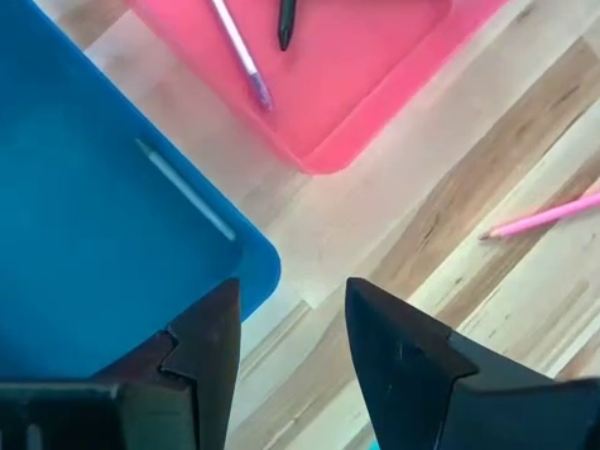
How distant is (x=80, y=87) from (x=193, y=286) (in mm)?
144

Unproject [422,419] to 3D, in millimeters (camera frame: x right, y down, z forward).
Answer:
(20, 33, 70)

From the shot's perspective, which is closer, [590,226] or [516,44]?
[516,44]

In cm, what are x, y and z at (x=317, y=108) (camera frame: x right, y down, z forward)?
(1.1, -7.8, 27.6)

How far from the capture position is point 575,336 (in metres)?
0.33

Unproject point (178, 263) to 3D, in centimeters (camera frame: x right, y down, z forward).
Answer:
(-7.9, 2.5, 26.1)

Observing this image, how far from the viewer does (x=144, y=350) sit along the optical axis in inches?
2.49

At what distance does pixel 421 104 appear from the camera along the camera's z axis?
0.961ft

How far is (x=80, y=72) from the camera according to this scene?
240mm

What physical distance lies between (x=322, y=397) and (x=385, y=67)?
23.3 centimetres

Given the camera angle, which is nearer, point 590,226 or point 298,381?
point 298,381

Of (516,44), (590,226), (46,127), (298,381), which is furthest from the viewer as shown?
(590,226)

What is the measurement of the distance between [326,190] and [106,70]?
0.527 feet

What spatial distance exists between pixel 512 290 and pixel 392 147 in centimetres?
14.2

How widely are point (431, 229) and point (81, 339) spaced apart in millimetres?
249

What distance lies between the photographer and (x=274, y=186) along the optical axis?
0.27 meters

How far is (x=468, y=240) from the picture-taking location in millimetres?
307

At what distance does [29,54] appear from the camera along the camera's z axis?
0.768ft

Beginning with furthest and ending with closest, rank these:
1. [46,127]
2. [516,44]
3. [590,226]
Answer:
[590,226] > [516,44] > [46,127]

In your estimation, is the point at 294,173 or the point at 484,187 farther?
the point at 484,187

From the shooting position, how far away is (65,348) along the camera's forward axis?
0.815 feet

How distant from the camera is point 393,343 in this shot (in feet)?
0.26

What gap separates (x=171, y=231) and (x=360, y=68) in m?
0.17
